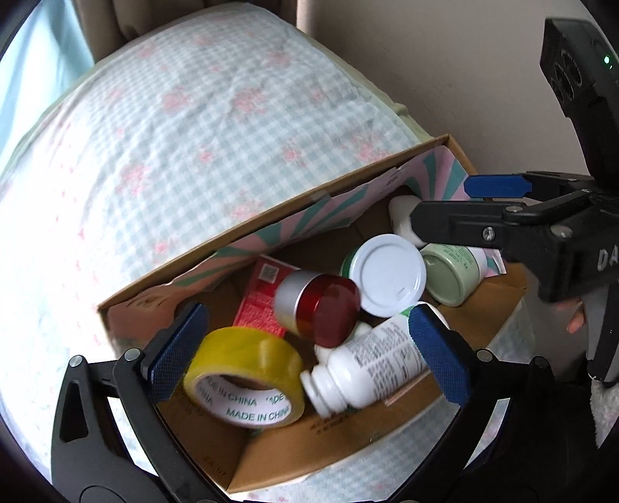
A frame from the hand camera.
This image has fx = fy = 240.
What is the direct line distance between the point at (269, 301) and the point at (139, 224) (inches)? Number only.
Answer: 7.2
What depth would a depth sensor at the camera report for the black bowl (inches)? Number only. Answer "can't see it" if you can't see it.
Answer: can't see it
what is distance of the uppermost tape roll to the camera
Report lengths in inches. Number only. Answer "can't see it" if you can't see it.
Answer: 5.4
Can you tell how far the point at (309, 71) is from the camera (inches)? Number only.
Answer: 10.4
